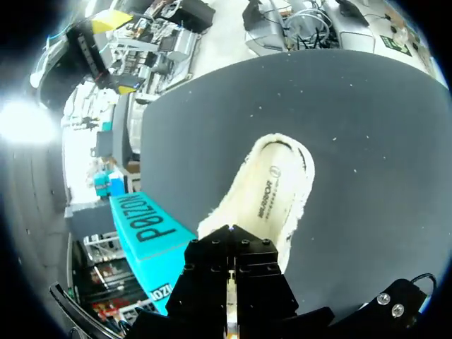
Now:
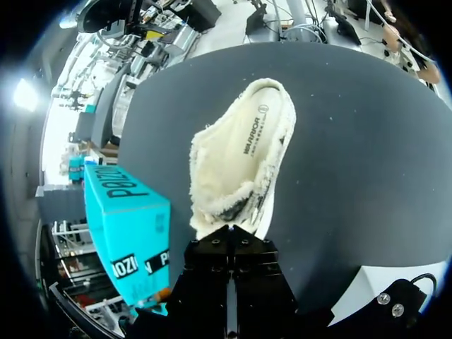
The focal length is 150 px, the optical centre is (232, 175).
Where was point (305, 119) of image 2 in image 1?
[323, 171]
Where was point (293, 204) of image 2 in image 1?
[306, 254]
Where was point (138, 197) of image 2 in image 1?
[166, 236]
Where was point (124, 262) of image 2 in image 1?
[161, 289]
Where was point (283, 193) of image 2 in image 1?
[297, 245]
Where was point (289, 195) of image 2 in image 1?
[302, 247]
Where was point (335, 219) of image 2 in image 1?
[343, 267]
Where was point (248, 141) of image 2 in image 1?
[262, 205]
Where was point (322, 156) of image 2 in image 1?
[338, 213]
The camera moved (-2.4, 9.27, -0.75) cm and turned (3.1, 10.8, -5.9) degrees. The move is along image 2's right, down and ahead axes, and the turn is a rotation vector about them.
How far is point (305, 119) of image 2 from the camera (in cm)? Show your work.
Match in image 1: (323, 171)
Lens distortion: too large to triangulate
Depth: about 18.2 cm
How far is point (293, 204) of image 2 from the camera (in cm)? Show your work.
Match in image 1: (306, 254)
Lens distortion: too large to triangulate
Depth: about 19.0 cm
